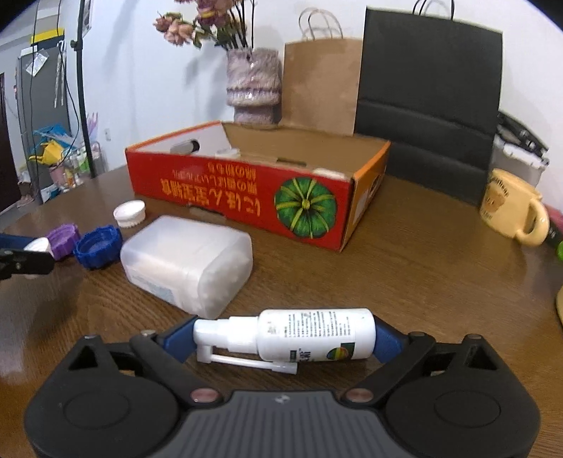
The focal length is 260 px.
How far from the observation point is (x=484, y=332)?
0.148 metres

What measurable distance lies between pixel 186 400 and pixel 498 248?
36.2cm

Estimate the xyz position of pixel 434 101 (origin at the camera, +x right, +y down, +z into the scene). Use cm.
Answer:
(24.7, -21.6, 34.4)

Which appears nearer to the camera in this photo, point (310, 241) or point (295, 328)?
point (295, 328)

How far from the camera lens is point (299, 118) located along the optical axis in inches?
21.86

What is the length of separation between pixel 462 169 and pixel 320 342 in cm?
40.6

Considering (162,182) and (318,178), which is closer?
(318,178)

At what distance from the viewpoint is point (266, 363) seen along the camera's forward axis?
0.114 metres

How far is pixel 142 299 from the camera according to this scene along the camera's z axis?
0.177 meters

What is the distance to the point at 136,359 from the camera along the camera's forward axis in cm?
7.1

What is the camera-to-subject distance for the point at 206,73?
72.8 centimetres

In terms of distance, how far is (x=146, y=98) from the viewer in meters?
0.957

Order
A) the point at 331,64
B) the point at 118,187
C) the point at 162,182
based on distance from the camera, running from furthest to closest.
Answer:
the point at 331,64 > the point at 118,187 > the point at 162,182

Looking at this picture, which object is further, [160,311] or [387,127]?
[387,127]

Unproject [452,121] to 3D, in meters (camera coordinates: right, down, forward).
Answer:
(0.274, -0.182, 0.337)

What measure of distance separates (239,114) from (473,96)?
1.635ft

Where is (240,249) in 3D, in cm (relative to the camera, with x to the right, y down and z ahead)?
(-2.8, 1.4, 17.8)

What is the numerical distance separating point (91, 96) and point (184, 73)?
1168mm

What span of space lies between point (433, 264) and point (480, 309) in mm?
66

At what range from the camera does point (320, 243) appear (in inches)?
9.27

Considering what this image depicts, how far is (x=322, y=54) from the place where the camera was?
0.464 metres

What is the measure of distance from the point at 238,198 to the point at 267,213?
0.112 feet

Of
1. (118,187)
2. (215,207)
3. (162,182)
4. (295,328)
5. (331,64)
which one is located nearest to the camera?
(295,328)
